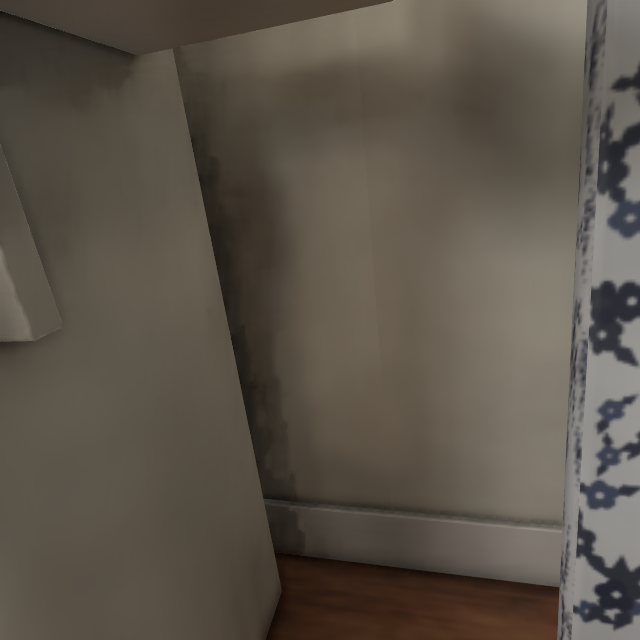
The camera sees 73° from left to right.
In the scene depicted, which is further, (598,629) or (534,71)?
(534,71)

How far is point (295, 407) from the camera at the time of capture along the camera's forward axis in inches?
22.79

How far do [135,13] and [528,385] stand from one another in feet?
1.621

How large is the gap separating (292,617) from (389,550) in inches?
6.24

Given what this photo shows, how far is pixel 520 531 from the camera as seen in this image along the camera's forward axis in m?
0.552

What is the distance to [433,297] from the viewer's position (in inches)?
18.92

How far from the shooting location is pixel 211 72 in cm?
44.9

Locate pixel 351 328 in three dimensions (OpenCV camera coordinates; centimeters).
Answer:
(3.8, 1.0, 51.8)

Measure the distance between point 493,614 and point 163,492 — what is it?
467 millimetres

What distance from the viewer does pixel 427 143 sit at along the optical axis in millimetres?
426

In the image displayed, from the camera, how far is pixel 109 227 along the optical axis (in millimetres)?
302

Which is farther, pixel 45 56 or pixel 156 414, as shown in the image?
pixel 156 414

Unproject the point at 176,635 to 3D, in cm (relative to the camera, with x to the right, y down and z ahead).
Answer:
(-12.3, 27.0, 36.6)

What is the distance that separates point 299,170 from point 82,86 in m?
0.227

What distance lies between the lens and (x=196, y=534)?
400 mm

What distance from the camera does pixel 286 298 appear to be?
1.717ft

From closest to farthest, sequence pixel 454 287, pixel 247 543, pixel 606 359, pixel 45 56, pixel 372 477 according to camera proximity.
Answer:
pixel 45 56 → pixel 606 359 → pixel 454 287 → pixel 247 543 → pixel 372 477

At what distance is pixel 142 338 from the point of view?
1.093 feet

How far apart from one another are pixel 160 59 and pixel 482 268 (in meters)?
0.364

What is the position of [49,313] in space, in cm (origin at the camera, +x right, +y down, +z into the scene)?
(-13.8, -0.3, 21.9)

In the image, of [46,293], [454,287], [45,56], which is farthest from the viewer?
[454,287]

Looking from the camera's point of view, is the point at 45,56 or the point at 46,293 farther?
the point at 45,56

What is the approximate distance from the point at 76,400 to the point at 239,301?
284mm
